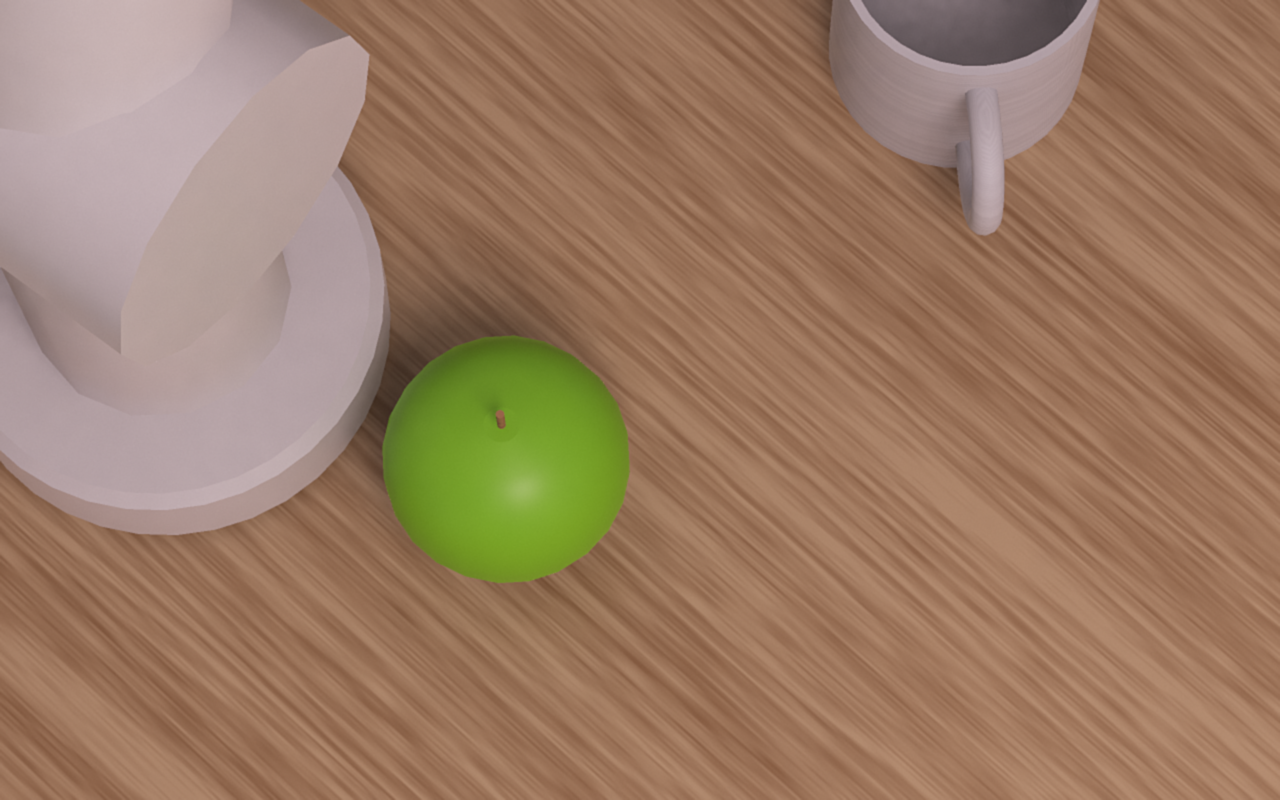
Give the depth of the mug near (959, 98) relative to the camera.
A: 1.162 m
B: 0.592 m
A
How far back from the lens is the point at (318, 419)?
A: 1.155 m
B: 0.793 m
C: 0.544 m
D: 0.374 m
A
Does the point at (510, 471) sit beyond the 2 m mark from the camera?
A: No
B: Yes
A
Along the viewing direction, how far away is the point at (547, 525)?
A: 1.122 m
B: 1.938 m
A
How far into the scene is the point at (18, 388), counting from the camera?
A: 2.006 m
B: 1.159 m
B
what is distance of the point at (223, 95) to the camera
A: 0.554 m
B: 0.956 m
B
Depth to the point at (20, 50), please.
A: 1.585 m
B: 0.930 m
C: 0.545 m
B
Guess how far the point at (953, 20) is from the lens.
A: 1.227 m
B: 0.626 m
A
